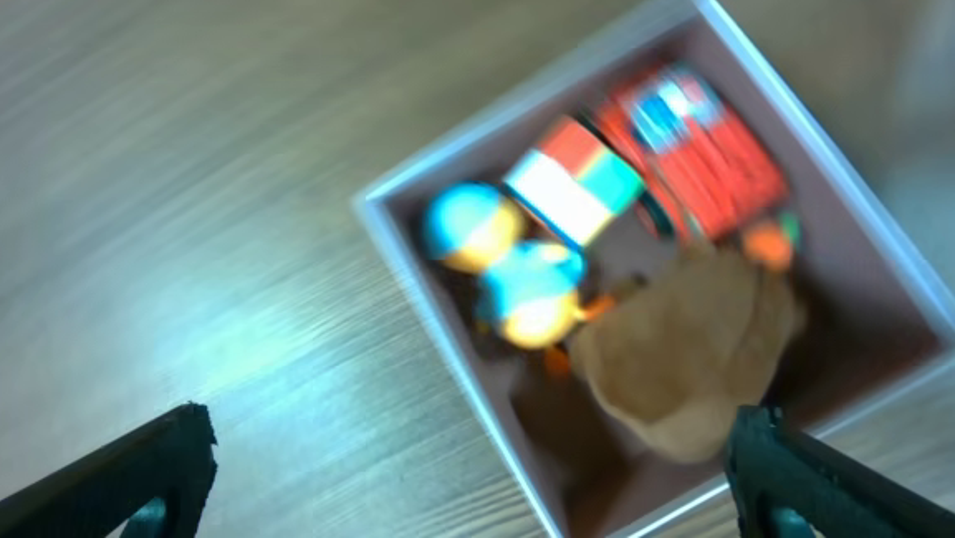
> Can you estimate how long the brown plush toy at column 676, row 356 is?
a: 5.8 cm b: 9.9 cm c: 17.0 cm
b: 9.9 cm
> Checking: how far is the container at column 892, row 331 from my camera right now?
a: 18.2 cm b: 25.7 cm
b: 25.7 cm
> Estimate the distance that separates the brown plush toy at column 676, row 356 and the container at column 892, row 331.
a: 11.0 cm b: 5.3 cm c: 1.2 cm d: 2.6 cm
a: 11.0 cm
